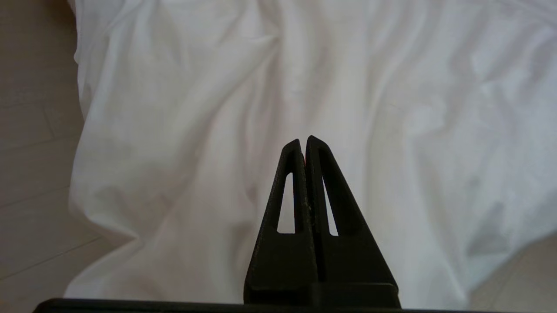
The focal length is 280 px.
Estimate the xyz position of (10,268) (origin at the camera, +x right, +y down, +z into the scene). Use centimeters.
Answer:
(-65.7, 26.5, 68.4)

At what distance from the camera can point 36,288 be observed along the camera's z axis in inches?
26.75

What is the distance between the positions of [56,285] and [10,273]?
0.106 meters

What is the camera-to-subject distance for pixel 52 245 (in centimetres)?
73.5

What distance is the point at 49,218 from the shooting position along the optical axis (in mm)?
758

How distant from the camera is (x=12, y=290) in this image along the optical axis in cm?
66.3

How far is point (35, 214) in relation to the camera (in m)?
0.751

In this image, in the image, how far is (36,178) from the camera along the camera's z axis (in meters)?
0.790

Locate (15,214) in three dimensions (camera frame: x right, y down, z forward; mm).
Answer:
(-695, 141, 736)

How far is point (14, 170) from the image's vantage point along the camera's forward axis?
78.1cm

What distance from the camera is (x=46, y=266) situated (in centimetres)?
70.3

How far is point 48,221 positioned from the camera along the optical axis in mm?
754

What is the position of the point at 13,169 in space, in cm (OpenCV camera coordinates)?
(-74.6, 2.4, 78.2)
